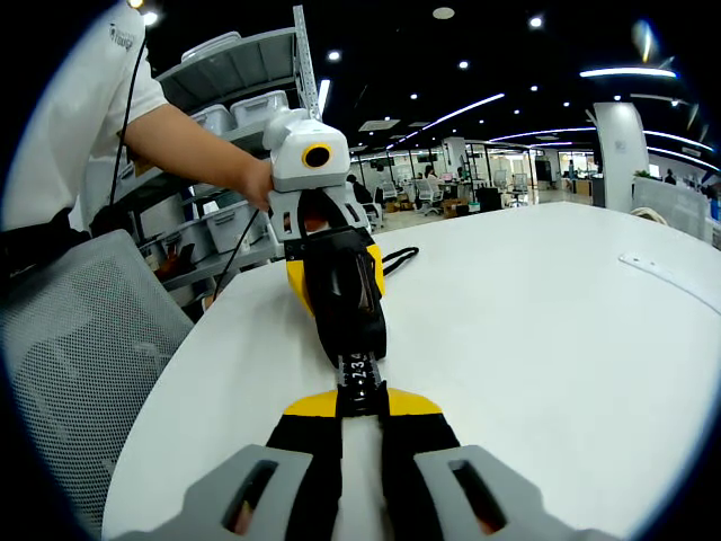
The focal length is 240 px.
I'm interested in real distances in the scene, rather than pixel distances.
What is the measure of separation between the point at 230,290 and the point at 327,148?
325 millimetres

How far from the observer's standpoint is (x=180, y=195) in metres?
1.719

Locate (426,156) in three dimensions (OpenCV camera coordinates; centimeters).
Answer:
(155.6, -306.7, 525.8)

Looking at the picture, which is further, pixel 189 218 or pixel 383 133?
pixel 383 133

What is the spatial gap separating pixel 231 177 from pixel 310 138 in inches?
5.89

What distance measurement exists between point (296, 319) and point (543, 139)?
24.476ft

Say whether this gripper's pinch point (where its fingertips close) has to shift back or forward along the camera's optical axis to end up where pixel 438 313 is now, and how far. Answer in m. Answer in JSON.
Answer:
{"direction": "forward", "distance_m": 0.069}

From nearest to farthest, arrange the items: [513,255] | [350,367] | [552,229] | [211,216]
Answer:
1. [350,367]
2. [513,255]
3. [552,229]
4. [211,216]

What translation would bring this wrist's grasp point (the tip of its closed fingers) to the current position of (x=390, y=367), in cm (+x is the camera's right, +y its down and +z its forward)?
(1.3, -0.4, 2.2)

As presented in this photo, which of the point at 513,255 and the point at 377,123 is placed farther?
the point at 377,123

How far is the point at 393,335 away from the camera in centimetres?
18.0

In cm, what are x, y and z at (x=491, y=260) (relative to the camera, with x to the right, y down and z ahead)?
(16.5, -2.3, 27.7)

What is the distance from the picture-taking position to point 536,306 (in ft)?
0.543

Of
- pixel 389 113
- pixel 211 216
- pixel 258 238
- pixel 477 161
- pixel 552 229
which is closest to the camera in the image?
pixel 552 229

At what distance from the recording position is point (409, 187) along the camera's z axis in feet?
17.231

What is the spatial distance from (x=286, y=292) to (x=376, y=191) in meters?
5.240

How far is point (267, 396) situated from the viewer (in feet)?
0.452

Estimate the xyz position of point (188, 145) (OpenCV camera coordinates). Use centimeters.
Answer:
(-23.1, -17.5, 21.4)

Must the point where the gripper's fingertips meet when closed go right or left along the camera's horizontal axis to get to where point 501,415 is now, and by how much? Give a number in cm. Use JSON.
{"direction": "right", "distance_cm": 6.6}

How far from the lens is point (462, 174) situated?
482.9cm

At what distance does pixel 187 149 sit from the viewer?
21.5cm

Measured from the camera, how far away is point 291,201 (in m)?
0.219

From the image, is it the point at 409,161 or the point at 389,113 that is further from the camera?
the point at 409,161

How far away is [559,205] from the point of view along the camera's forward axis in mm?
601

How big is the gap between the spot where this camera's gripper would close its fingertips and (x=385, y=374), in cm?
2.0

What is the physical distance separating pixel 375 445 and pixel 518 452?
6.9 cm

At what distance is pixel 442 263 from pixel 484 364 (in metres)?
0.195
